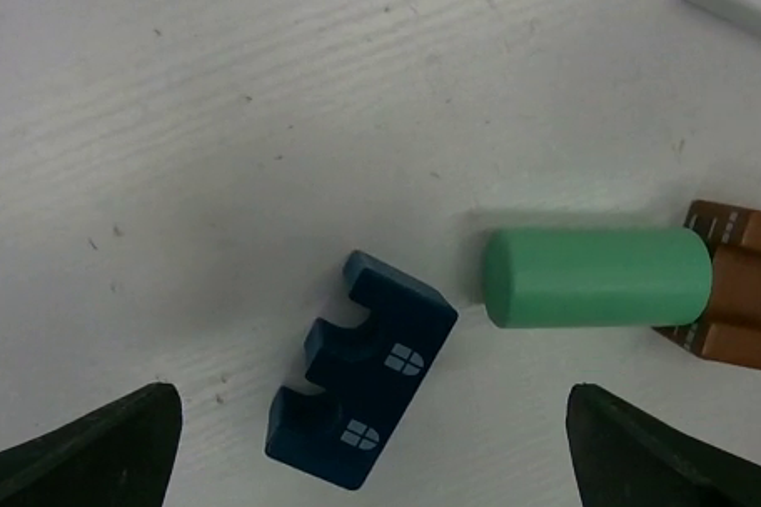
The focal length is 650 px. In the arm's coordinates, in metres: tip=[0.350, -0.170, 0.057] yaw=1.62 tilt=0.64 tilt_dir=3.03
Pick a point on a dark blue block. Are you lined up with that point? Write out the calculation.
Dark blue block: pixel (331, 434)
Going straight down, the gripper lands at: (359, 389)
Offset right in the image ≈ -0.008 m
Offset up in the image ≈ -0.013 m
Image right, in the arm's axes = (cos(yaw), sin(yaw)) = (cos(1.62), sin(1.62)) = (-0.049, 0.999)
Image up, in the arm's axes = (-sin(yaw), cos(yaw)) = (-0.999, -0.049)
Move = offset right × image right + offset up × image up = -0.008 × (-0.049, 0.999) + (-0.013) × (-0.999, -0.049) = (0.013, -0.007) m
New position = tip + move = (0.350, -0.170) + (0.013, -0.007) = (0.363, -0.177) m
Length of the move = √(0.013² + (-0.007)²) = 0.015 m
Lined up (within 0.02 m)? 0.015 < 0.02, so yes
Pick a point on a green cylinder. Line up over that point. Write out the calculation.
Green cylinder: pixel (549, 279)
Going straight down, the gripper lands at: (359, 389)
Offset right in the image ≈ 0.052 m
Offset up in the image ≈ 0.028 m
Image right, in the arm's axes = (cos(yaw), sin(yaw)) = (cos(1.62), sin(1.62)) = (-0.049, 0.999)
Image up, in the arm's axes = (-sin(yaw), cos(yaw)) = (-0.999, -0.049)
Move = offset right × image right + offset up × image up = 0.052 × (-0.049, 0.999) + 0.028 × (-0.999, -0.049) = (-0.031, 0.051) m
New position = tip + move = (0.350, -0.170) + (-0.031, 0.051) = (0.319, -0.119) m
Length of the move = √((-0.031)² + 0.051²) = 0.060 m
Lined up already (within 0.02 m)? 0.060 ≥ 0.02, so no
